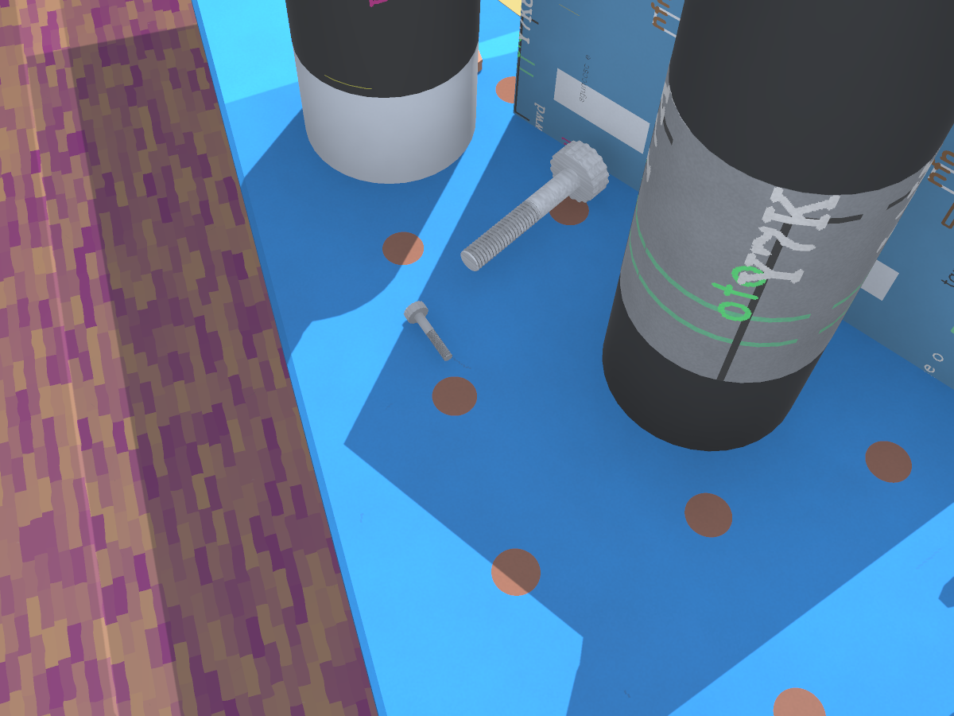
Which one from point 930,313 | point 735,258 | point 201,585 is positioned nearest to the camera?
point 735,258

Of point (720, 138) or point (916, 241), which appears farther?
point (916, 241)

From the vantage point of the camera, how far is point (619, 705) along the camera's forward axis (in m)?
0.275

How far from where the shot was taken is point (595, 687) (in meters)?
0.278

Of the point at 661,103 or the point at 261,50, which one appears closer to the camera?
the point at 661,103

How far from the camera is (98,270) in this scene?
127.3 cm

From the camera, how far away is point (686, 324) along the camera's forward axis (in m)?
0.267

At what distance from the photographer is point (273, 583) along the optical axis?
3.543ft

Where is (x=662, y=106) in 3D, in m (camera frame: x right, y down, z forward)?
(0.041, -0.056, 0.237)

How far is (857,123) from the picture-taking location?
199 millimetres

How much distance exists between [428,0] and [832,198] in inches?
5.47

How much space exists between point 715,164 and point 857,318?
13.3 cm

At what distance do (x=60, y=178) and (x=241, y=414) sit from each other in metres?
0.423

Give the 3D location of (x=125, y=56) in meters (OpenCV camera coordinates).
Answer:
(-0.477, -0.408, 1.458)

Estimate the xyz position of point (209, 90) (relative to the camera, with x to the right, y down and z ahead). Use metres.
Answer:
(-0.356, -0.356, 1.430)

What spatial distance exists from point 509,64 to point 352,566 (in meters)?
0.199

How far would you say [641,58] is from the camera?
32.0 centimetres

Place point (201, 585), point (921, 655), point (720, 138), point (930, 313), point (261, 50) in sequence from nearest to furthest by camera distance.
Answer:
point (720, 138) < point (921, 655) < point (930, 313) < point (261, 50) < point (201, 585)

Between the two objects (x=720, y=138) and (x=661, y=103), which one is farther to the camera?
(x=661, y=103)

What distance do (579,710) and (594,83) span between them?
0.190 m

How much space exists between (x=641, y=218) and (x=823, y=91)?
7.3 cm

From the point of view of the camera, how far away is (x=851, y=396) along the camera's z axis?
325 mm

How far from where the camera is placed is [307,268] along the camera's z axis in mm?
344
